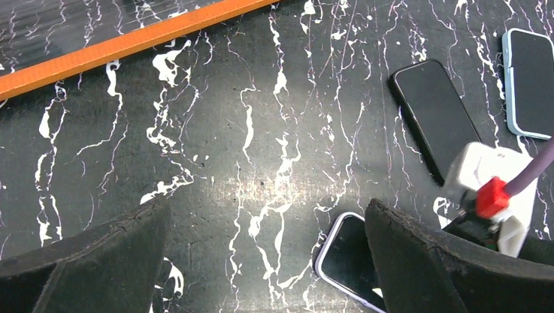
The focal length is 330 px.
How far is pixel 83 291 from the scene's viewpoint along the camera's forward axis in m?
0.079

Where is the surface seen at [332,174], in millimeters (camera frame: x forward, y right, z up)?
(356, 61, -20)

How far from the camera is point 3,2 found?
32.5cm

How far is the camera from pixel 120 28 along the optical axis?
0.343 meters

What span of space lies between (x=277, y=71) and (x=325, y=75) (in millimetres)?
58

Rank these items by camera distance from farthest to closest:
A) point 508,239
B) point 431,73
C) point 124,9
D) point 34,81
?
point 431,73 → point 124,9 → point 34,81 → point 508,239

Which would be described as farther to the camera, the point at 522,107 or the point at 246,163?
the point at 522,107

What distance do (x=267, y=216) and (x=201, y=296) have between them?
99mm

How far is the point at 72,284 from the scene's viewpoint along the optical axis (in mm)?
74

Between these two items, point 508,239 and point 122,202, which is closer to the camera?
point 508,239

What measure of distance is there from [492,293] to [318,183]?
0.286 meters

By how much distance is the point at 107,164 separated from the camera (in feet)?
1.021

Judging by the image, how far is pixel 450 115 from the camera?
39.2 cm

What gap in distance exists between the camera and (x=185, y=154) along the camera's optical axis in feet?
1.077

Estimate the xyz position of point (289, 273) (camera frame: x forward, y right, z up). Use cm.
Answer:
(32.2, 1.2, -11.7)

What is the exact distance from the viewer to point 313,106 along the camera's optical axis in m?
0.371

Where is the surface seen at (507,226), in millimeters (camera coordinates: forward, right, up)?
(209, 149, -45)

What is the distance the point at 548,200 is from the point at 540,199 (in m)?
0.011

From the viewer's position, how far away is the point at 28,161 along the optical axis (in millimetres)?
297

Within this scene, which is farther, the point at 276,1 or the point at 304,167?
the point at 276,1

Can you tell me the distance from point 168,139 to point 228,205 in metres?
0.091

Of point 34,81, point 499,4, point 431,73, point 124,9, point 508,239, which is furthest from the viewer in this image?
point 499,4

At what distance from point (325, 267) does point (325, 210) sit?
0.191ft
